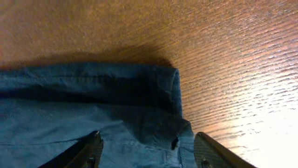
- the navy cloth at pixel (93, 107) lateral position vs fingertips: 4.3 centimetres left
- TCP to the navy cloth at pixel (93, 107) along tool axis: 3.0 centimetres
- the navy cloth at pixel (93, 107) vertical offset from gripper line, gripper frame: 0.3 centimetres up
